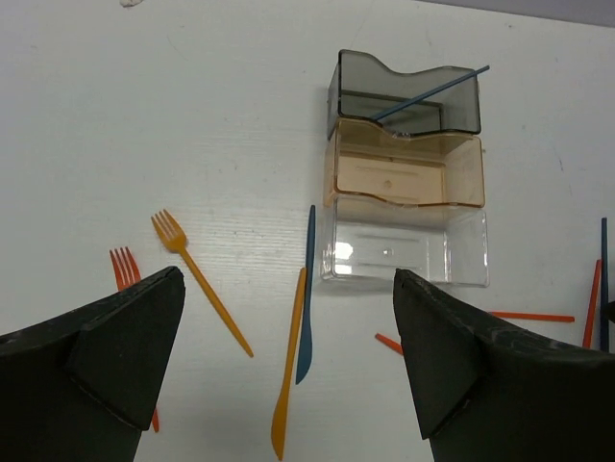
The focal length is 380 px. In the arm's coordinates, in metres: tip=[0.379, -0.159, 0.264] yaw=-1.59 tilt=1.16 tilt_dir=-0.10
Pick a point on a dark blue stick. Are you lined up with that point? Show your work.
Dark blue stick: at (304, 358)
Spot straight below the gripper: (250, 313)
Offset right in the image ≈ 0.057 m
Offset up in the image ≈ -0.044 m
Image right, in the arm's axes = (cos(yaw), sin(yaw)) = (cos(-1.59), sin(-1.59)) = (-0.019, -1.000)
Image up, in the arm's axes = (-sin(yaw), cos(yaw)) = (1.000, -0.019)
Move = offset right × image right + offset up × image up = 0.057 × (-0.019, -1.000) + (-0.044) × (1.000, -0.019) = (-0.045, -0.056) m
Goal = tip + move = (0.379, -0.159) + (-0.045, -0.056) = (0.334, -0.215) m
Distance to move = √((-0.045)² + (-0.056)²) = 0.072 m
Lined up (within 0.02 m)? 0.072 ≥ 0.02, so no
